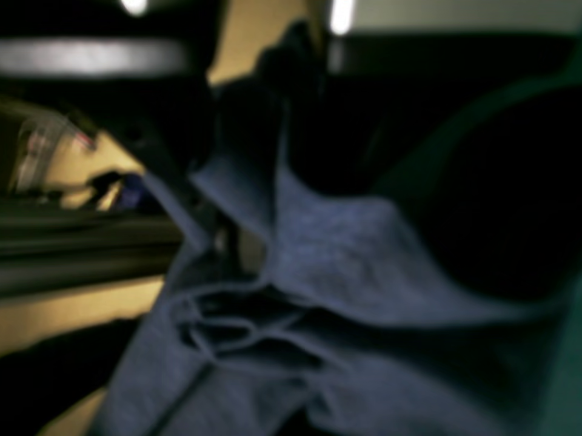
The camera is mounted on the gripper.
How far away from the viewer does the spot at pixel [72, 280] sit? 263 mm
What is the direct line distance between the spot at pixel [43, 282] and the spot at pixel [97, 240]? 48 mm
Report the depth value at the spot at pixel [128, 300]. 1400 mm
Please tell me the depth of the spot at pixel [10, 297] as seen from the camera. 234 mm
Is the spot at pixel [97, 240] less than 190 mm from the camera? (Y/N) N
Length of the straight line joining the spot at pixel [26, 276] and the spot at pixel [72, 280]? 33 mm
